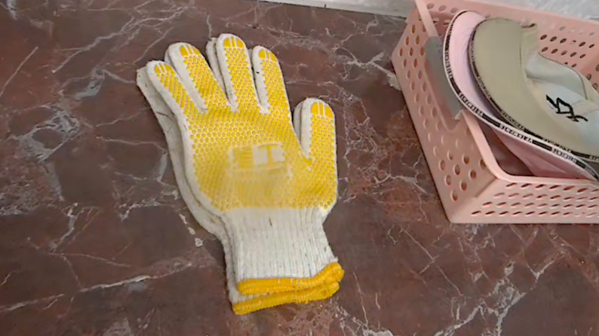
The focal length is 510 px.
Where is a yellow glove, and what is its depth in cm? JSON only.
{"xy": [252, 163], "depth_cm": 40.3}
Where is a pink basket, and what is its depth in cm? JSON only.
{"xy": [483, 194], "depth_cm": 40.7}
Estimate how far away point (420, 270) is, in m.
0.410
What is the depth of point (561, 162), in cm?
39.1
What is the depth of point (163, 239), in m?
0.357
